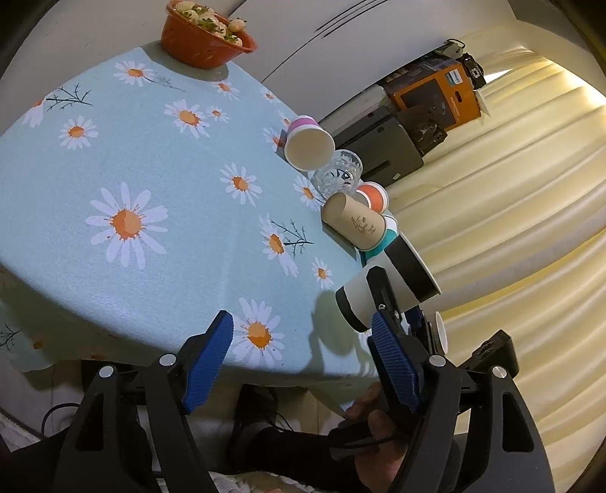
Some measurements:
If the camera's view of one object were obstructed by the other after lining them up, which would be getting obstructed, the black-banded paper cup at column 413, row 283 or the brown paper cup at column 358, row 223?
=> The brown paper cup.
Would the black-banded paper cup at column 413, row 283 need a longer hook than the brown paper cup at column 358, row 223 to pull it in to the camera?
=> No.
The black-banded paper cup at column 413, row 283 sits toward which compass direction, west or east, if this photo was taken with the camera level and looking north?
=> East.
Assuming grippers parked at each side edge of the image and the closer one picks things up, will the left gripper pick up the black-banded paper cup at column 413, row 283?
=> No.
